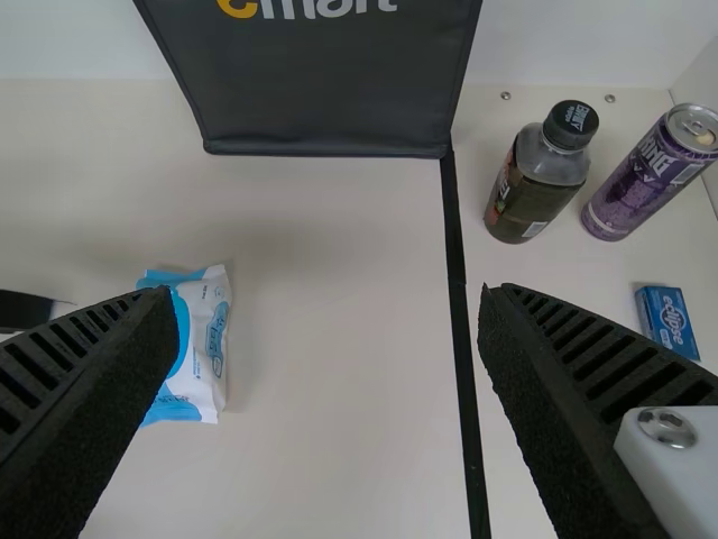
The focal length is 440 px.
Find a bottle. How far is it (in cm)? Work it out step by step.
Pixel: (544, 171)
Edges: (508, 156), (578, 188)
Size in the image = sqrt((578 - 508)^2 + (188 - 156)^2) = 77 px
Real size: about 6.8 cm
Distance = focal length * real size / size in the image = 440 * 6.8 / 77 = 38.9 cm
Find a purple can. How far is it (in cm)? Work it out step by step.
Pixel: (679, 146)
Edges: (632, 149), (674, 197)
Size in the image = sqrt((674 - 632)^2 + (197 - 149)^2) = 64 px
Real size: about 5.8 cm
Distance = focal length * real size / size in the image = 440 * 5.8 / 64 = 39.9 cm
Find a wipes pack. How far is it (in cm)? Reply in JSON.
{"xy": [191, 395], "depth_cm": 38.2}
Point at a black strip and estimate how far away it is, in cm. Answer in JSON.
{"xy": [477, 500], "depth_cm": 38.6}
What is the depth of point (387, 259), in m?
0.482
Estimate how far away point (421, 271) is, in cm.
47.8
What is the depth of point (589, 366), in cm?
8.1
